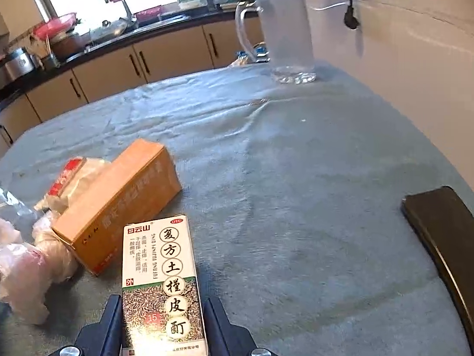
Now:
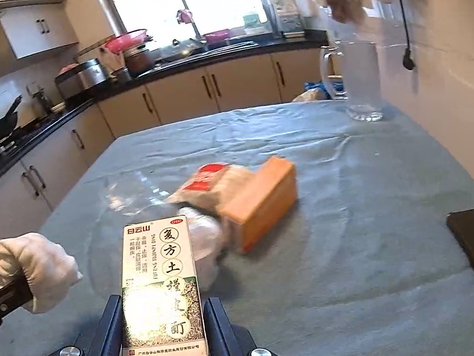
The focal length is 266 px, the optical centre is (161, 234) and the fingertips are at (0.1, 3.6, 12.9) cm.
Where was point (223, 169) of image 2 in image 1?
[78, 166]
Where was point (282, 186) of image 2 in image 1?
[146, 178]
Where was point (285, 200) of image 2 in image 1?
[156, 195]
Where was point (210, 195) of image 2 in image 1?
[61, 200]
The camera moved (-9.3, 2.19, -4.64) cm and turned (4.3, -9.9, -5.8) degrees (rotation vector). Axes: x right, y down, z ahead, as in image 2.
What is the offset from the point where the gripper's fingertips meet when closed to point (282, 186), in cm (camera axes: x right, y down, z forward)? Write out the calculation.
Match in image 1: (146, 178)
Lens distortion: too large to triangulate
Depth ≈ 23.4 cm
Right of the camera ≈ 11.6 cm
Down from the camera ≈ -4.6 cm
Offset = (right, down, depth) - fingertips = (11.6, -4.6, 23.4) - (0.1, 3.6, 12.9) = (11.5, -8.2, 10.5) cm
Would the fingertips close on that exact spot? no
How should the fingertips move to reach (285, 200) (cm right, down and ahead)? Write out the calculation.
Match in image 1: (156, 195)
Lens distortion: too large to triangulate
Depth ≈ 24.7 cm
Right of the camera ≈ 12.5 cm
Down from the camera ≈ -3.4 cm
Offset = (right, down, depth) - fingertips = (12.5, -3.4, 24.7) - (0.1, 3.6, 12.9) = (12.4, -7.0, 11.8) cm
Would the fingertips close on that exact spot? no
